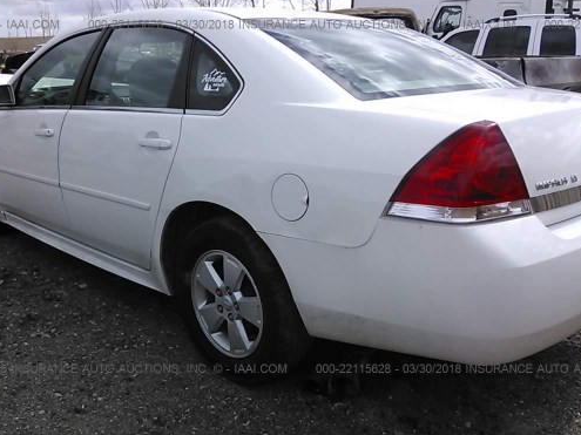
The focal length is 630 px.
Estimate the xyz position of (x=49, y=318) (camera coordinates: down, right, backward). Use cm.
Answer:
(54, -129, -338)

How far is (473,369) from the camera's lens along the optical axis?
2.73 m

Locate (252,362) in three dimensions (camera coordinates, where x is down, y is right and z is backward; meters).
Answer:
(0.60, -0.15, -2.56)

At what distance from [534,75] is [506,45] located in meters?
6.34

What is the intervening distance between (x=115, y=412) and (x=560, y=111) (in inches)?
81.7

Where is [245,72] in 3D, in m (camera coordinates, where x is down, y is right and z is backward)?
(-0.59, -0.18, -2.55)

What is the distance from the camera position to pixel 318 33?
9.40 ft

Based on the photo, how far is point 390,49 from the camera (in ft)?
9.43

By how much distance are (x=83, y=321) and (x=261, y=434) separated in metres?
1.39

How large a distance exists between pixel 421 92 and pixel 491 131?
0.56 meters

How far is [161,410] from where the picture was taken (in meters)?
2.54

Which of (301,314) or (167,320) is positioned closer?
(301,314)

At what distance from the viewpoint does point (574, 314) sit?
210 centimetres

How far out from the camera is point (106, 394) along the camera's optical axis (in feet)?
8.77

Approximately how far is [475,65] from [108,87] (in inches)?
74.2

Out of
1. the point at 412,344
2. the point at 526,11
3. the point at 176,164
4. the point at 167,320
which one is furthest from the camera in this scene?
the point at 526,11

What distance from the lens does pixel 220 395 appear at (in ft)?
8.63

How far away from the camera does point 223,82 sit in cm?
264

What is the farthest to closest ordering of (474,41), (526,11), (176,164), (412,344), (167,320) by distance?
(526,11) > (474,41) > (167,320) > (176,164) > (412,344)

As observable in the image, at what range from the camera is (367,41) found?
2899 millimetres

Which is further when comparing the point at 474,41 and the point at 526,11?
the point at 526,11

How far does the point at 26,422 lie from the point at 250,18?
6.38 ft

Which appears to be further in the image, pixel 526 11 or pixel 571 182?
pixel 526 11
